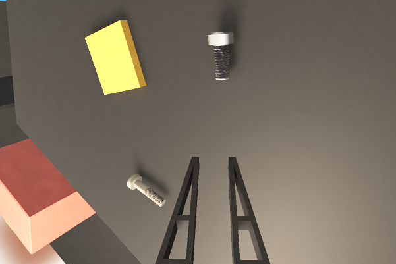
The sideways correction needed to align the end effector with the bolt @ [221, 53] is 0.005 metres to the right.
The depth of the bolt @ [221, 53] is 0.186 metres.
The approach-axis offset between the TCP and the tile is 0.164 metres.
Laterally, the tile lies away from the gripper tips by 0.100 metres to the left.
